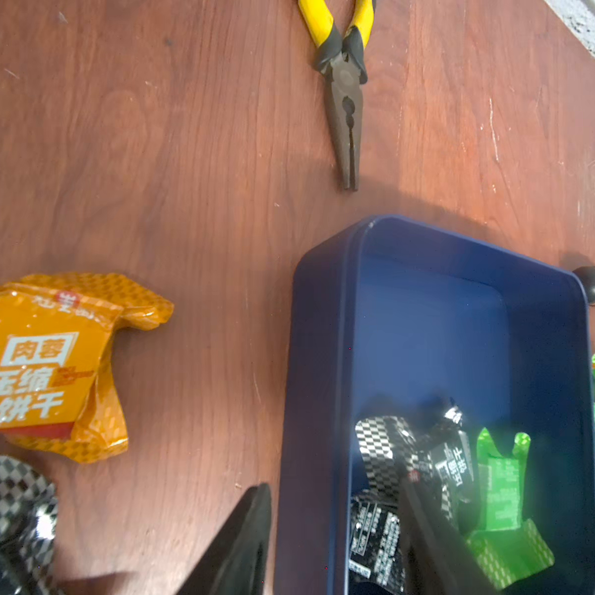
Input: How much do the fingers need to go left or right to get in line with the black checkered cookie packet at (3, 506)? In millimetres, please. A rough figure will do. Positive means right.
Output: -109
Input: Do the fingers need to come up or go down in the wrist cam's view to aim at the black checkered cookie packet at (3, 506)?
Output: down
Input: Where along the depth axis is the black checkered cookie packet at (3, 506), counting from the camera? In millimetres, please. A rough figure will do.
Output: 107
